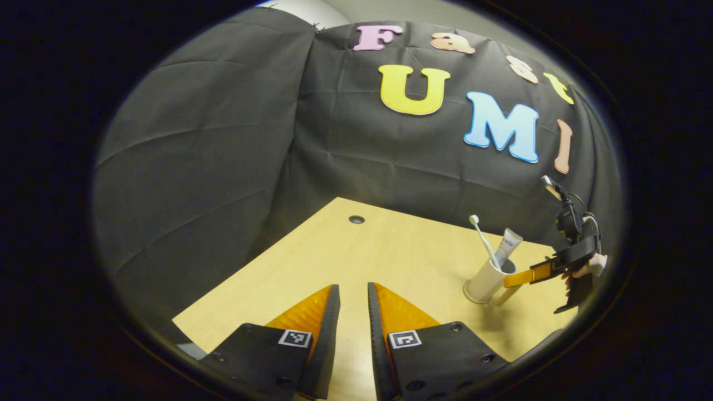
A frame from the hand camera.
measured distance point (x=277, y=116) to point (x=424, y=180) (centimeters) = 92
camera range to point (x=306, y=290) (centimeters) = 35
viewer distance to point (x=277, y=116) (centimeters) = 85
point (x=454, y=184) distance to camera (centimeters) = 78
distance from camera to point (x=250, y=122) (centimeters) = 71
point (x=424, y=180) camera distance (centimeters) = 83
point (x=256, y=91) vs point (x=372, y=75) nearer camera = point (x=256, y=91)
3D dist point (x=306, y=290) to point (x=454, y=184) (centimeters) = 81
